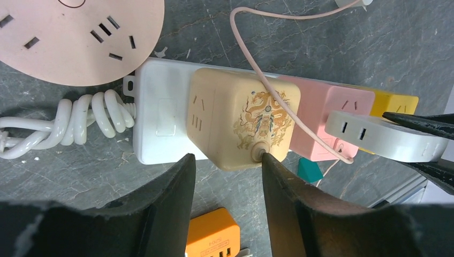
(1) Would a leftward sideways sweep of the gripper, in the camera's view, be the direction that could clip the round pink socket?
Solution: yes
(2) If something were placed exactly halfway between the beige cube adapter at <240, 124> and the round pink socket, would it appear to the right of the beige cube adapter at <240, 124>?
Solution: no
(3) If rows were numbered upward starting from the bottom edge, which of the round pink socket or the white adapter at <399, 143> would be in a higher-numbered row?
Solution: the round pink socket
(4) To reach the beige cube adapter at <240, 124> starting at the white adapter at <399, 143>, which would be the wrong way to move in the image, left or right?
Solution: right
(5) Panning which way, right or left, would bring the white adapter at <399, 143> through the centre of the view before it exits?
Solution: right
